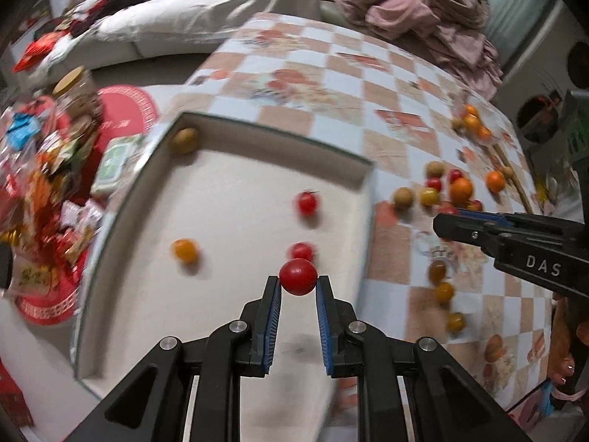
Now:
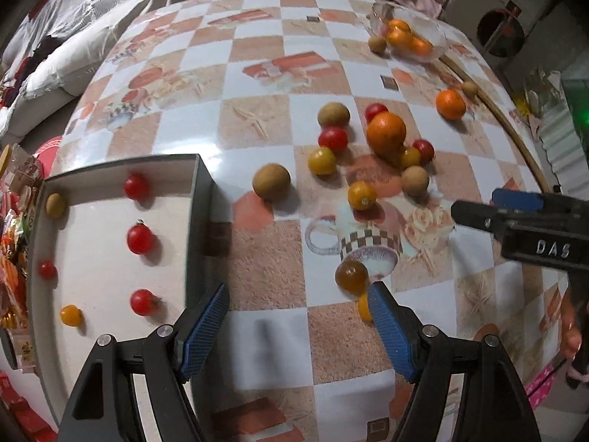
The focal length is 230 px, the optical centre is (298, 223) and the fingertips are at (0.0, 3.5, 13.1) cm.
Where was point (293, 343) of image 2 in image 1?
[397, 307]
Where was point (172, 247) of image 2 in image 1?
[331, 220]
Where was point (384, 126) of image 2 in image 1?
[463, 186]
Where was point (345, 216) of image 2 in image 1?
[434, 234]
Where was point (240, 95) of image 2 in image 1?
[376, 130]
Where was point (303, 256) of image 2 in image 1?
[410, 252]
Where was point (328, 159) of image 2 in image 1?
[435, 197]
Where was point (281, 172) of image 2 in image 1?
[411, 196]
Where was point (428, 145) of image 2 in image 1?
[480, 205]
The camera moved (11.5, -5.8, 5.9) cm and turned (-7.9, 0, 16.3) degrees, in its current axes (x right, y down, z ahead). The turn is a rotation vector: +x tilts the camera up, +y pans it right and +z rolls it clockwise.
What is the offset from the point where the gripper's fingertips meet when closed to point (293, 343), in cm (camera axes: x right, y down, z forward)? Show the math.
Same point in image 1: (397, 307)
Lens distortion: too large to triangulate
Estimated depth ≈ 14.6 cm
Right of the camera ≈ -0.4 cm
Down from the camera ≈ 8.4 cm
Offset = (right, down, depth) − fingertips = (-0.4, 8.4, 14.6) − (0.0, 3.5, 13.1) = (-0.4, 4.9, 1.5) cm
If I closed now, would that point be between the fingertips? no
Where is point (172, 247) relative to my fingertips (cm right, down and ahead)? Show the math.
Same point in image 1: (331, 220)
Lens distortion: too large to triangulate
Estimated depth ≈ 15.2 cm
Right of the camera ≈ -9.4 cm
Down from the camera ≈ 1.8 cm
Offset = (right, down, depth) − fingertips = (-9.4, 1.8, 15.2) − (0.0, 3.5, 13.1) = (-9.4, -1.7, 2.1) cm
If I closed now, would that point be between the fingertips? no
